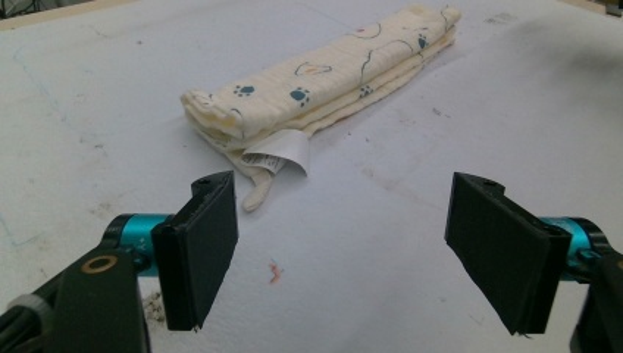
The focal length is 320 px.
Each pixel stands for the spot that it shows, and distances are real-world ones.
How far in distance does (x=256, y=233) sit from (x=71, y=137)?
0.153 m

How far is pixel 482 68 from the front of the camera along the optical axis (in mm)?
320

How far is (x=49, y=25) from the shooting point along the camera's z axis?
31.6 cm

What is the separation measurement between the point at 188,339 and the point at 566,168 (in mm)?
272

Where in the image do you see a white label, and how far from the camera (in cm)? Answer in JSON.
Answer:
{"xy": [284, 155], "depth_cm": 20.1}

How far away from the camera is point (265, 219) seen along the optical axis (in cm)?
18.8

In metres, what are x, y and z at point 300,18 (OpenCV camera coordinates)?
(-0.013, -0.183, 0.367)

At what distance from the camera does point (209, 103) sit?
0.691 feet

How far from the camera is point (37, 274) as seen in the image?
0.158 metres

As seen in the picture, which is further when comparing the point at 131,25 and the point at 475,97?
the point at 131,25

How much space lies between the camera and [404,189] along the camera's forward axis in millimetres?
210

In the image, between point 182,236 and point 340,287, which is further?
point 340,287

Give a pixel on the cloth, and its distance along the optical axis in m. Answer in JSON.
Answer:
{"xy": [323, 81], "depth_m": 0.233}

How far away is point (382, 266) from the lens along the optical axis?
17.4 centimetres

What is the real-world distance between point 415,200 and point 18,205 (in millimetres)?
237

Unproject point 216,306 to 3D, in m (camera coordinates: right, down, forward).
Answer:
(-0.046, 0.063, 0.154)

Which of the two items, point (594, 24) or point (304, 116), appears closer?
point (304, 116)

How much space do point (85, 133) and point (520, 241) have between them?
0.858 ft

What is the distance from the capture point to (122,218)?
0.266 feet
